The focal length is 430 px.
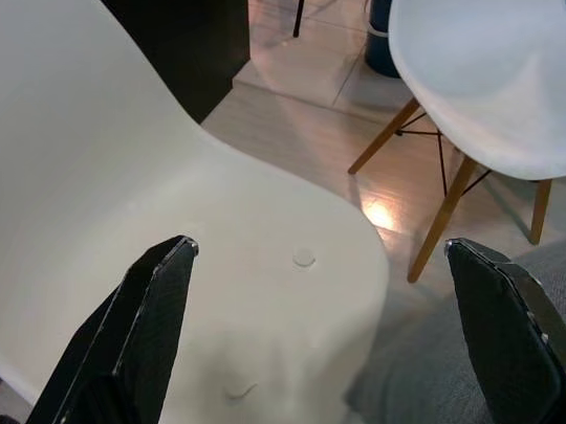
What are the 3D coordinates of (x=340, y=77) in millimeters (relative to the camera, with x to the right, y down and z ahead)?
(186, -437, 1361)

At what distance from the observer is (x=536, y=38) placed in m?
0.79

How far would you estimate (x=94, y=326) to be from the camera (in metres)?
0.08

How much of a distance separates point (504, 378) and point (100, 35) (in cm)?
52.1

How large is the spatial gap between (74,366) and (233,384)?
1.321ft

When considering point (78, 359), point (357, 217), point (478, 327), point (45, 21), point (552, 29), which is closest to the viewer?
point (78, 359)

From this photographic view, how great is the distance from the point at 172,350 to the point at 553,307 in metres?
0.08

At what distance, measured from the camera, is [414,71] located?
0.71 metres

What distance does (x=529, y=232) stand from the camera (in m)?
1.00

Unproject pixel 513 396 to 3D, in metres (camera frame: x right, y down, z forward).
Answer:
(0.043, 0.035, 0.080)

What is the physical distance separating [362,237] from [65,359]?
48.1 centimetres

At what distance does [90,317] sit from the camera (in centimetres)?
8.0

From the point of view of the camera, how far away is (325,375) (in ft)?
1.47

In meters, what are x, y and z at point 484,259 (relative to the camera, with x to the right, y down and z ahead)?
(0.047, 0.011, 0.098)

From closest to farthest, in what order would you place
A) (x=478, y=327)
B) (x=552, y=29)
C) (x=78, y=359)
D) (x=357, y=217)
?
(x=78, y=359), (x=478, y=327), (x=357, y=217), (x=552, y=29)

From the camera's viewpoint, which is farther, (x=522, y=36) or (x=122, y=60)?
(x=522, y=36)

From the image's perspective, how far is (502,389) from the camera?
8.4cm

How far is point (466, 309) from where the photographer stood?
0.334 ft

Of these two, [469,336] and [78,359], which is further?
[469,336]

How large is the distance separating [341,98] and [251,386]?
103.1cm

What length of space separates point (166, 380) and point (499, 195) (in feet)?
3.77

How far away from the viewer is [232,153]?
2.037ft

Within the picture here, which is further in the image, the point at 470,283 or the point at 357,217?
the point at 357,217
